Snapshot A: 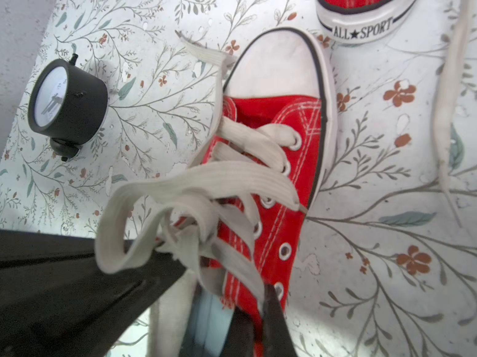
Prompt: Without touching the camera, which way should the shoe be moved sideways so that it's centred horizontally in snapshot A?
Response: Left

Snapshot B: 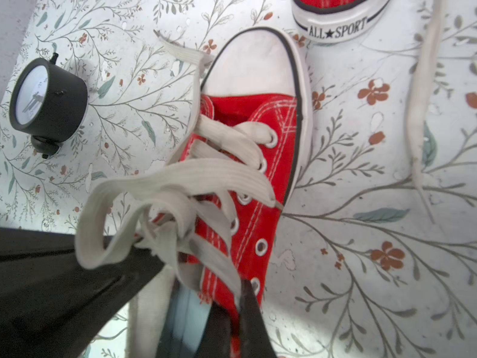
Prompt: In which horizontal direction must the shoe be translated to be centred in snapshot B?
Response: Left

